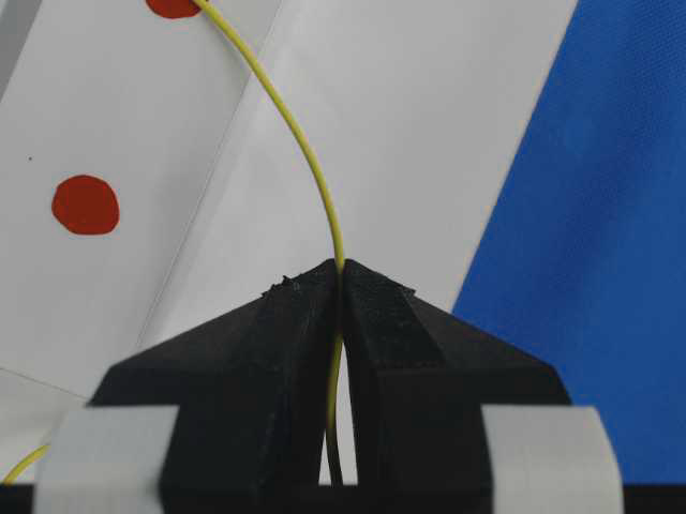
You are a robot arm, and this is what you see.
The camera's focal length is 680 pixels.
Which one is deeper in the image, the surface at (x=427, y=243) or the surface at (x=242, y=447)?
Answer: The surface at (x=427, y=243).
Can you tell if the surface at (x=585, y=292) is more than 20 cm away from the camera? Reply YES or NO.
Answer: YES.
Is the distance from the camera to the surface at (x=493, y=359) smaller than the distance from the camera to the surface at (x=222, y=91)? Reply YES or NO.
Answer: YES.
